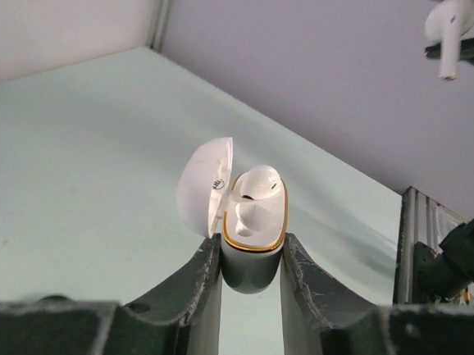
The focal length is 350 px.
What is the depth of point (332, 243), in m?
0.588
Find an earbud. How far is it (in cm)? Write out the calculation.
Pixel: (444, 29)
Edge pixels: (425, 28), (460, 40)
Size in pixels = √((460 - 425)² + (40 - 28)²) = 37 px
Real size ≈ 1.4 cm
Distance = focal length × real size / size in pixels = 350 × 1.4 / 37 = 13.2 cm
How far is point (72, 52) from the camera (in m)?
0.664
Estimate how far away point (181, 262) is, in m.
0.443
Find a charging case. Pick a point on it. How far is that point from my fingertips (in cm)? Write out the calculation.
Where the fingertips would meet: at (255, 242), depth ≈ 14.9 cm
Charging case: at (211, 201), depth ≈ 11.8 cm
Forward = object depth - fingertip depth = 11.8 - 14.9 = -3.1 cm
Right of the fingertips ≈ -1.4 cm
Down from the fingertips ≈ -1.8 cm
Straight-line distance = √(forward² + right² + down²) = √((-3.1)² + (-1.4)² + (-1.8)²) = 3.8 cm
